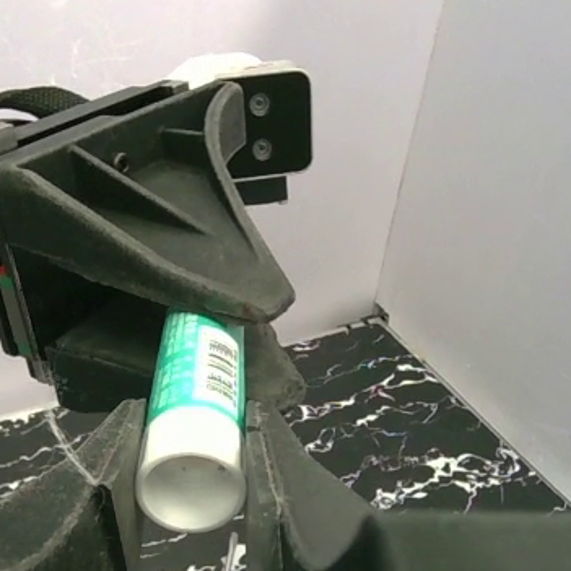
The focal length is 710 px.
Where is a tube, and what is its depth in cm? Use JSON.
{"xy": [189, 475], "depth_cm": 12.0}
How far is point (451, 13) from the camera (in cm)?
77.3
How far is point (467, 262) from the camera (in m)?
0.84
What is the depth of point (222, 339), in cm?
15.2
